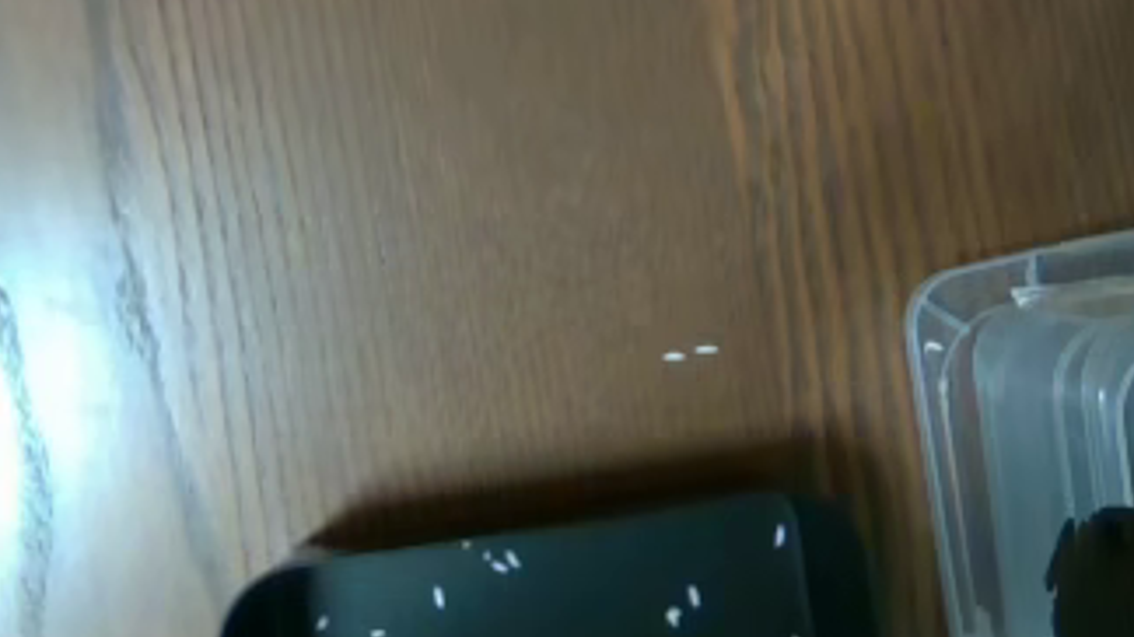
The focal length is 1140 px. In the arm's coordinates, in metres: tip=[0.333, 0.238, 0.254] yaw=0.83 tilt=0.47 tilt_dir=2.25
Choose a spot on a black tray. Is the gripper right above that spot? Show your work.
Black tray: pixel (565, 596)
Spot straight below the gripper: (441, 289)
Gap right in the image ~ 0.040 m
Gap up in the image ~ -0.097 m
Image right, in the arm's axes = (cos(yaw), sin(yaw)) = (cos(0.83), sin(0.83)) = (0.675, 0.738)
Image up, in the arm's axes = (-sin(yaw), cos(yaw)) = (-0.738, 0.675)
Move = gap right * image right + gap up * image up = 0.040 * (0.675, 0.738) + (-0.097) * (-0.738, 0.675) = (0.099, -0.036) m
New position = tip + move = (0.333, 0.238) + (0.099, -0.036) = (0.432, 0.202) m
Length of the move = sqrt(0.099**2 + (-0.036)**2) = 0.105 m
Lined up (within 0.02 m)? 0.105 >= 0.02, so no
